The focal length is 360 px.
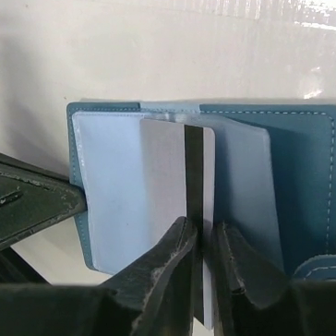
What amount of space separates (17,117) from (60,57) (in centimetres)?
7.2

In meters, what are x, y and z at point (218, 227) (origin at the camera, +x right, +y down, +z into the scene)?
(0.019, 0.022, 0.130)

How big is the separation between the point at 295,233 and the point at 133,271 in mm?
69

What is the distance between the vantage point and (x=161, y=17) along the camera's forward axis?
15.8 cm

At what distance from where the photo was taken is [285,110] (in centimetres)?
12.4

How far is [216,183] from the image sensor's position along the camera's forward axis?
140mm

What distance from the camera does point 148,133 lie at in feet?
0.53

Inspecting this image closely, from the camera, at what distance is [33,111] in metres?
0.25

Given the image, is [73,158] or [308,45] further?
[73,158]

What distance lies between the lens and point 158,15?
159 millimetres

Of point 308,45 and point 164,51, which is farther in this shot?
point 164,51

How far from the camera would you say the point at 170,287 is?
0.254ft

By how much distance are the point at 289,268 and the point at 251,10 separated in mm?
97

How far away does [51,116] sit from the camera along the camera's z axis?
0.23 metres

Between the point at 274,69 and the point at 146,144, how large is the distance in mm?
65

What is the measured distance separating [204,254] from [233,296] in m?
0.07

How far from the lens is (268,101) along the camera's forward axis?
131mm

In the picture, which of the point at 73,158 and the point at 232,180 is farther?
the point at 73,158

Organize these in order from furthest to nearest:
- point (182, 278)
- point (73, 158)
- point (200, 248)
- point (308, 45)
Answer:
point (73, 158) > point (200, 248) > point (308, 45) > point (182, 278)

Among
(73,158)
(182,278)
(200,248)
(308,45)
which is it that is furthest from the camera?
(73,158)

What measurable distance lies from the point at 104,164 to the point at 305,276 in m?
0.12

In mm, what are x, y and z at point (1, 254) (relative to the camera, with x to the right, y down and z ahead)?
(-160, 84, 366)

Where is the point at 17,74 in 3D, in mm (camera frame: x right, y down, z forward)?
(-97, -61, 251)
